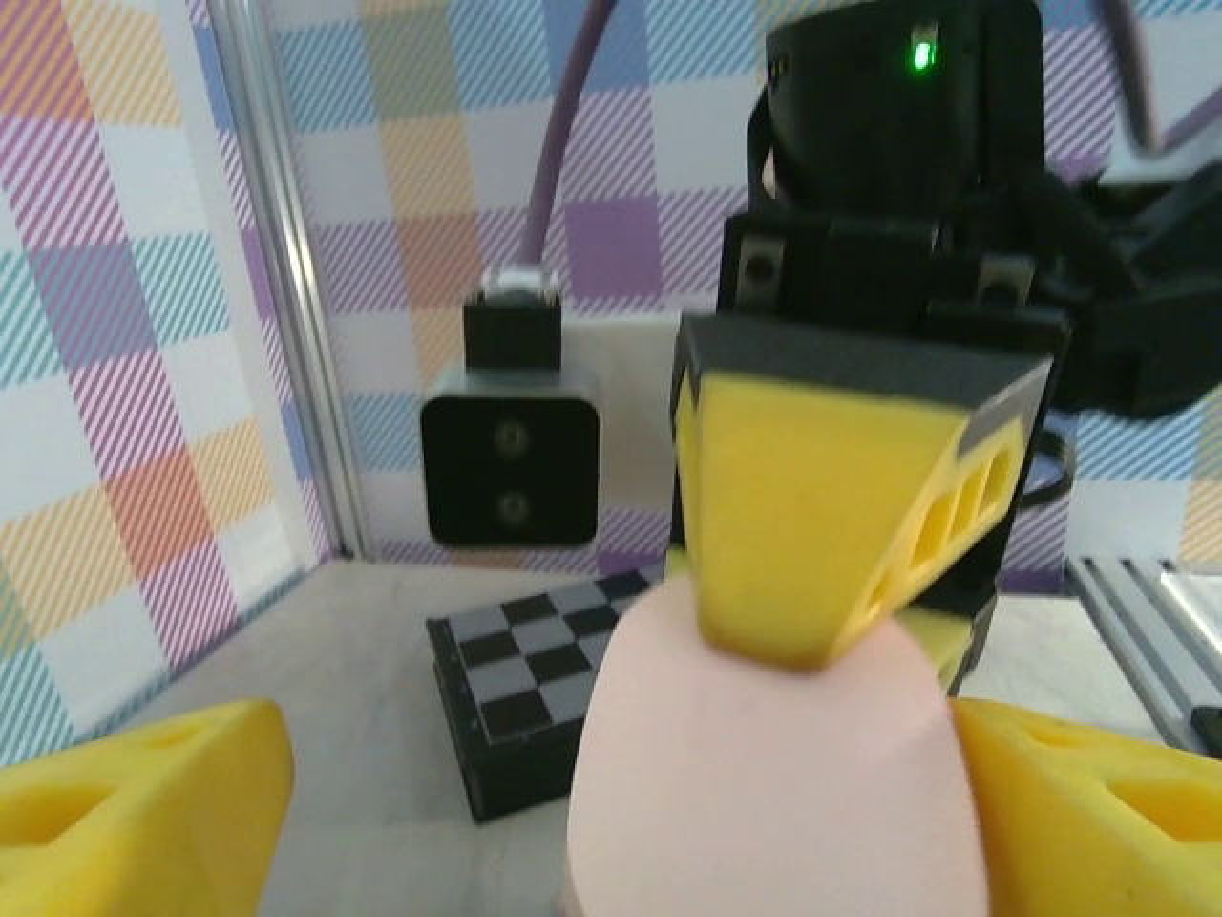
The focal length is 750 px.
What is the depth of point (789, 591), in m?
0.09
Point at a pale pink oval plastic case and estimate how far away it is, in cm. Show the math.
Pixel: (745, 788)
Edge pixels: (581, 746), (957, 746)
Span in the image = 957 - 581 = 376 px
Physical span: about 4.0 cm
Depth = focal length * physical span / span in the image = 750 * 4.0 / 376 = 8.0 cm
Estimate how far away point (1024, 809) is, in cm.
7.2
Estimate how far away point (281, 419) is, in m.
0.78
